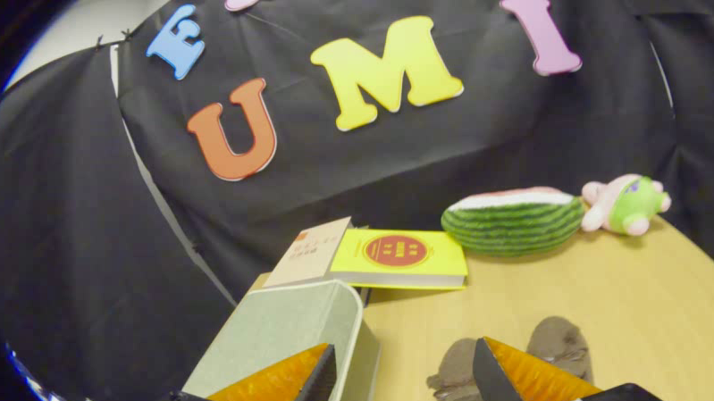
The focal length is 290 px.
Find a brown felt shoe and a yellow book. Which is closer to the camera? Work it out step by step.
Brown felt shoe: at (558, 345), depth ≈ 28.5 cm
Yellow book: at (384, 258), depth ≈ 59.5 cm
Compare the depths: 28.5 < 59.5
Closer: brown felt shoe
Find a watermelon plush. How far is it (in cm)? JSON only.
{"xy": [511, 222], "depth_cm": 53.1}
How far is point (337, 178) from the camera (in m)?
0.83
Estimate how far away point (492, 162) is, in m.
0.77
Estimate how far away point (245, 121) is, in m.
0.78
